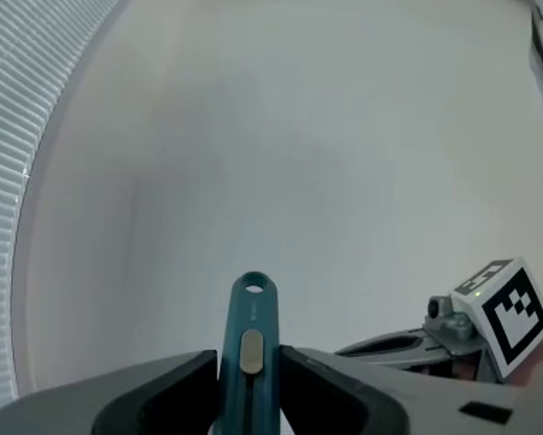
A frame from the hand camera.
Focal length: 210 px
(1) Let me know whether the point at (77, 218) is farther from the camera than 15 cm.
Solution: yes
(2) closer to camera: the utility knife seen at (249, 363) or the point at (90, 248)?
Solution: the utility knife seen at (249, 363)
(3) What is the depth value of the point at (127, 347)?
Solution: 41.0 cm
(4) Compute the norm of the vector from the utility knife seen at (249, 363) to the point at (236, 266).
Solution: 36.9 cm
